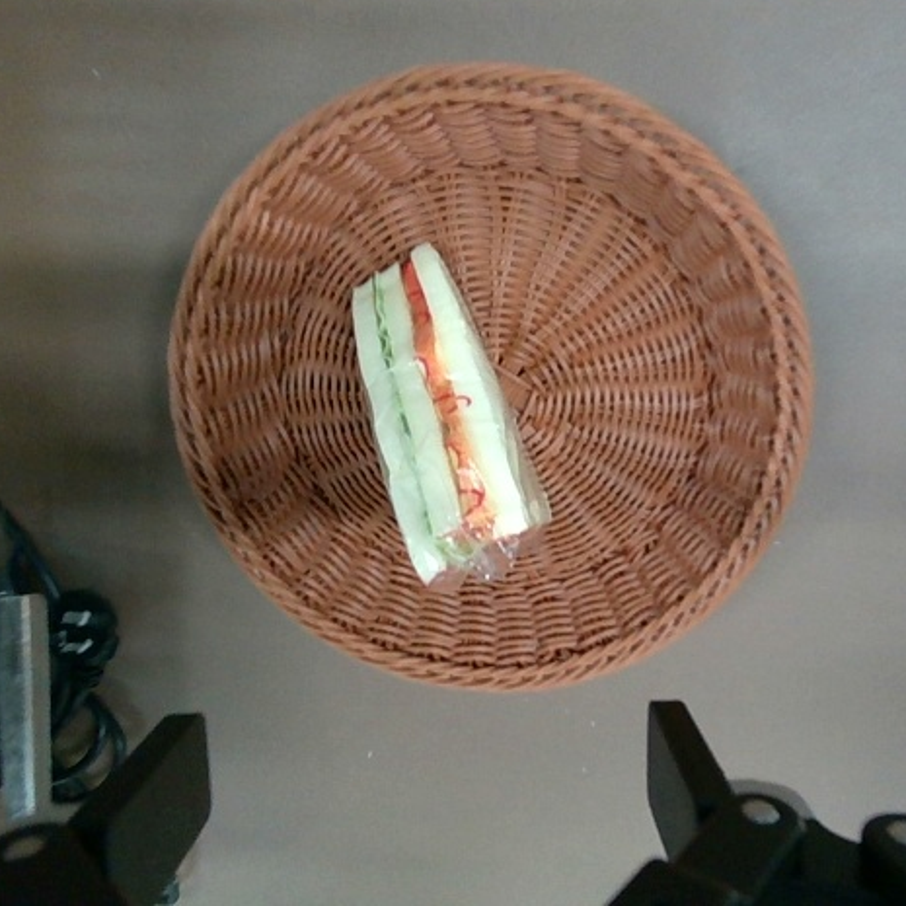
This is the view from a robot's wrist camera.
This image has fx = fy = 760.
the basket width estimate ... 29 cm
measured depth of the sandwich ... 30 cm
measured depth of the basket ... 36 cm
